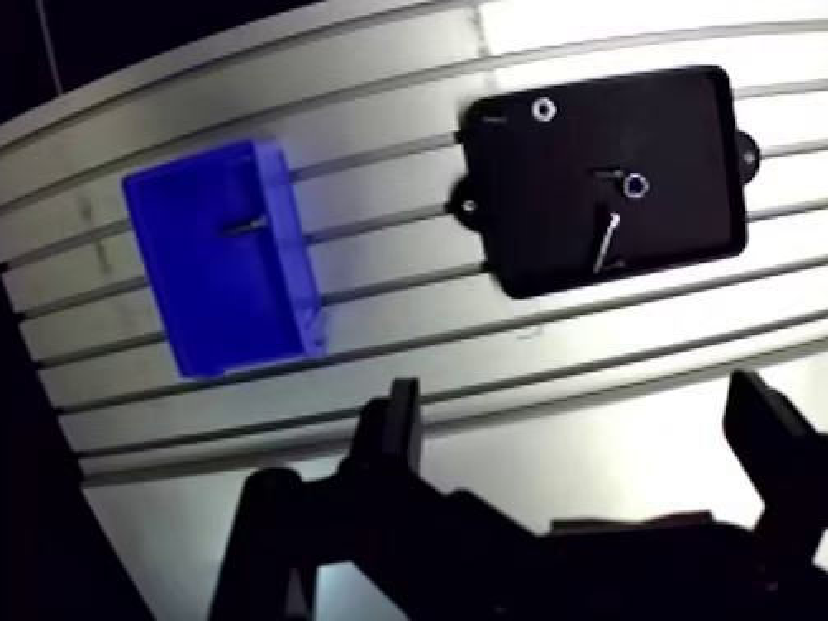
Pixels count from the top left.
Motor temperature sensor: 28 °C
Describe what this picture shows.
A dark gripper is in front of a grooved metallic surface holding a blue bin and a black tray, each with small metal hardware in it.
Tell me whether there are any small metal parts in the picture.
Yes, there are a few small metal parts.
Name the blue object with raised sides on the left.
A plastic bin
How far does the black tray at (686, 156) lie from the point of view of this shot, in meters? Number only.
0.451
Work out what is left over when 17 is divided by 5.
2
The black tray at (686, 156) less wide than 0.08 metres? Yes or no?
no
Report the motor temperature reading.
The motor temperature is 28 °C.
